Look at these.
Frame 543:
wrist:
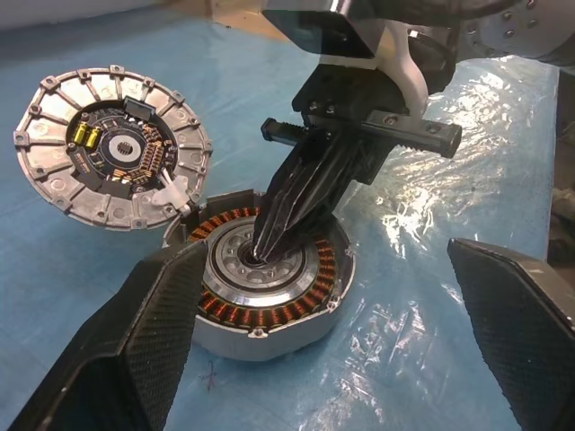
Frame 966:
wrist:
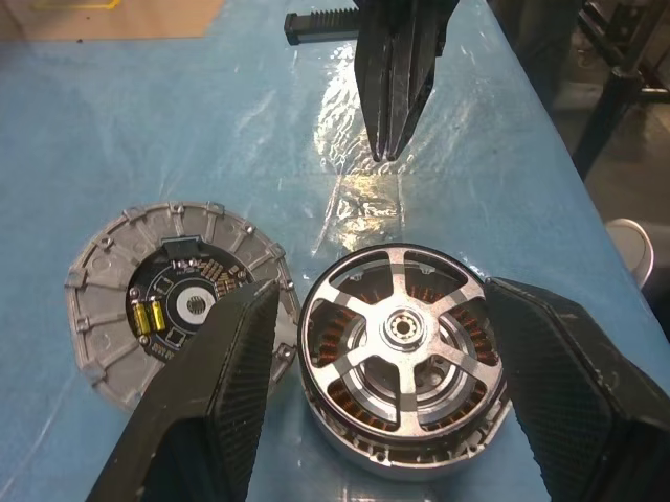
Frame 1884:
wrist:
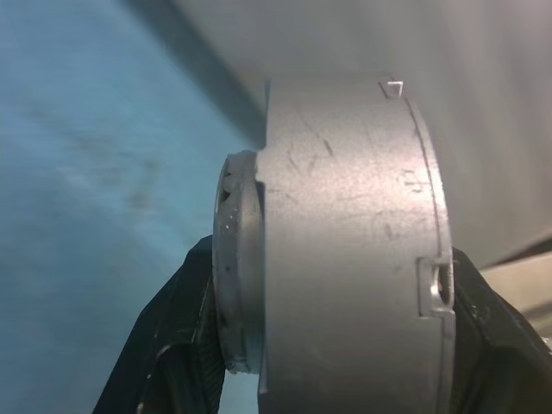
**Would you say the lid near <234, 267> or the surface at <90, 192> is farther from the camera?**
surface at <90, 192>

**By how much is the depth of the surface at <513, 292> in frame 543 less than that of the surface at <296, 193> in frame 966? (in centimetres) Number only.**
21.7

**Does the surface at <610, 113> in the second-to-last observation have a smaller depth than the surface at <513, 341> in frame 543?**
No.

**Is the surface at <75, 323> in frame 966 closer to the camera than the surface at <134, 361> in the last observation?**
No.

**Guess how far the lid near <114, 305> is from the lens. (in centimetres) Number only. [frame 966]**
15.1

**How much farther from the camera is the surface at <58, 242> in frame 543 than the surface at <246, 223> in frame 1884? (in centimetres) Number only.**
14.3

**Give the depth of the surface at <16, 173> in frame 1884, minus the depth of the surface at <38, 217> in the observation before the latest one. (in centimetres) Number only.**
-14.0

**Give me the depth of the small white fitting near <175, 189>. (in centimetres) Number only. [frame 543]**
16.1

